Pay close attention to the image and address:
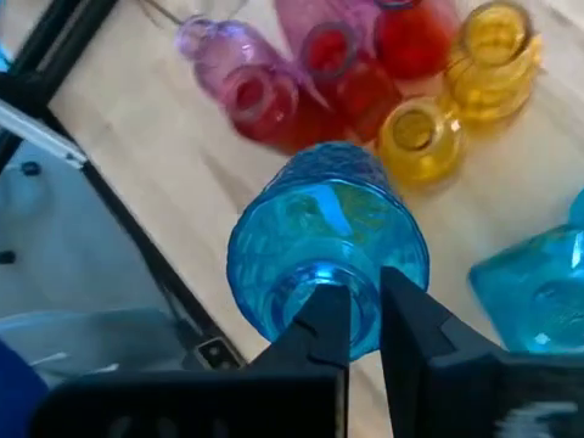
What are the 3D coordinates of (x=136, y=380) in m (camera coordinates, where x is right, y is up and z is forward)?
(-0.014, -0.014, 0.036)

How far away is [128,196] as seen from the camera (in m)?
0.507

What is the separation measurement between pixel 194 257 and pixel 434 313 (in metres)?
0.416

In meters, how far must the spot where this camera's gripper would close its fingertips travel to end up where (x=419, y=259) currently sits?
0.020

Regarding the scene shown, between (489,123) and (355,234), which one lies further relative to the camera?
(489,123)

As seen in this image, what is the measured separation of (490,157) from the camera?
1.119ft

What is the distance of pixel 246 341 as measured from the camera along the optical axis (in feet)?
1.429

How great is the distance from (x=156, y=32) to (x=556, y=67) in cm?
44.3

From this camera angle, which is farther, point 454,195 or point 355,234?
point 454,195

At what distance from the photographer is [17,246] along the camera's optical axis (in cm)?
183.2

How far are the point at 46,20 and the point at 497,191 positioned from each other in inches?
23.47

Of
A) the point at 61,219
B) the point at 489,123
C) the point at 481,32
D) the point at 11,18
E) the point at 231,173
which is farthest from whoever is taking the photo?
the point at 61,219

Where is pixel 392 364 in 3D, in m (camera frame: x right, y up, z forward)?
(0.020, -0.028, 0.076)

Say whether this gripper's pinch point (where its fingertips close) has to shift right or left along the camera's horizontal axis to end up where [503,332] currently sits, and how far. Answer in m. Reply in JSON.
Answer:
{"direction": "right", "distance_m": 0.101}

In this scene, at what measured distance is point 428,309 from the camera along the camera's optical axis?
0.250ft

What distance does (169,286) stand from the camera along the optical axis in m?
0.476

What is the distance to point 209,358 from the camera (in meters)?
0.401

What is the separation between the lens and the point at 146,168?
0.496 m

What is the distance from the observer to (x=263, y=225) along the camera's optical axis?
115 mm

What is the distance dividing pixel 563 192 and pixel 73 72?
0.600 meters

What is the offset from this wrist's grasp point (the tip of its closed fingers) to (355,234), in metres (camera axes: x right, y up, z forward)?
(-0.001, 0.014, 0.003)

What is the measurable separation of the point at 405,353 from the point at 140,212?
18.81 inches

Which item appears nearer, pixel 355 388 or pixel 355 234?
pixel 355 234

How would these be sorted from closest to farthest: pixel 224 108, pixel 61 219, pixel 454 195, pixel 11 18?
pixel 224 108, pixel 454 195, pixel 11 18, pixel 61 219

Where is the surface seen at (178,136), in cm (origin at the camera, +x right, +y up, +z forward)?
(-13.3, 9.7, 47.9)

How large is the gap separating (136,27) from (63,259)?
1.476 metres

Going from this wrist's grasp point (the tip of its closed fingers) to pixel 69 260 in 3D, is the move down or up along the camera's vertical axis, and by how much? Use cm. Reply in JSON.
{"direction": "down", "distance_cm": 15.5}
